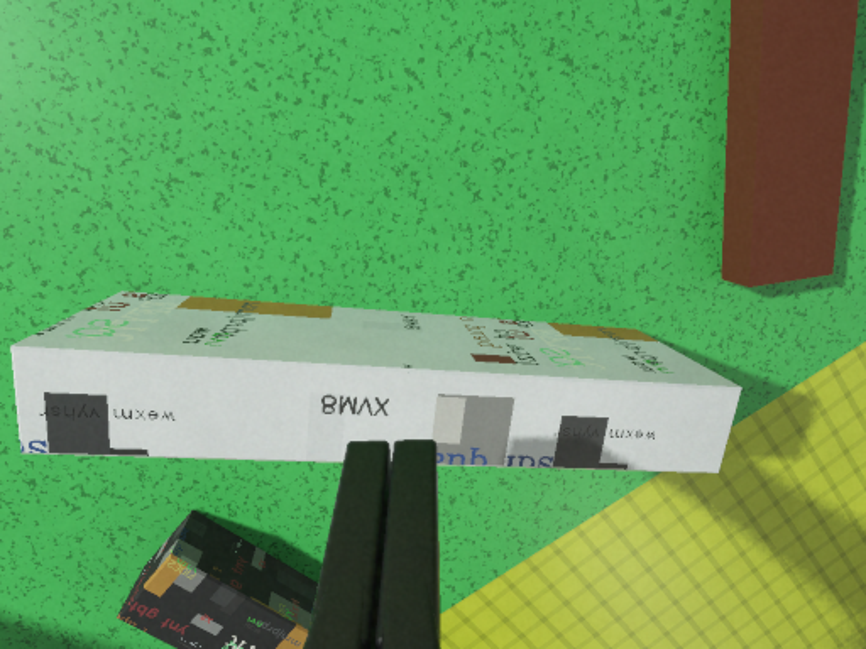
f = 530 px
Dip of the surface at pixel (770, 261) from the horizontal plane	0°
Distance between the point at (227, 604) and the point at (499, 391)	0.132m
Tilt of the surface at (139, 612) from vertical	89°
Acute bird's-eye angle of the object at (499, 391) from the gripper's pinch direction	8°
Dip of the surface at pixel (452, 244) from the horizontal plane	0°
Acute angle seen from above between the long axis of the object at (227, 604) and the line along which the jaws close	43°
